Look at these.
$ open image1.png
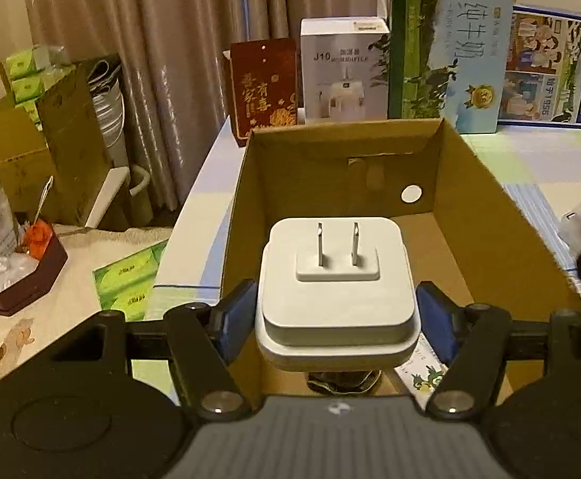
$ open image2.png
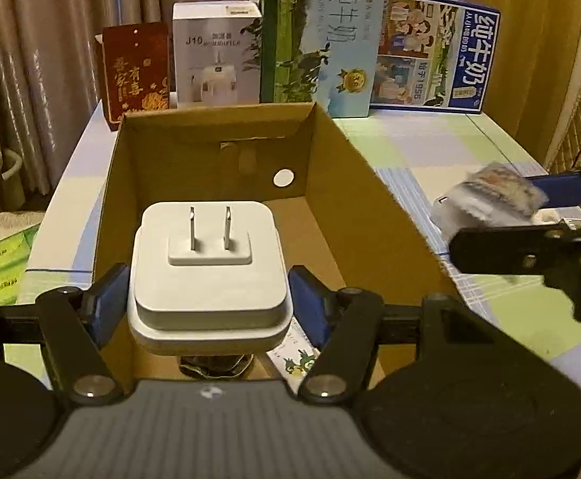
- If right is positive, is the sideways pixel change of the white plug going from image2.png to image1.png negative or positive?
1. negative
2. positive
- 2.
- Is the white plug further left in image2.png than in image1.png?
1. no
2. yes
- 2.
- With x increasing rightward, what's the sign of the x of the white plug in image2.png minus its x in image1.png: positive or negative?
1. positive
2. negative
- 2.
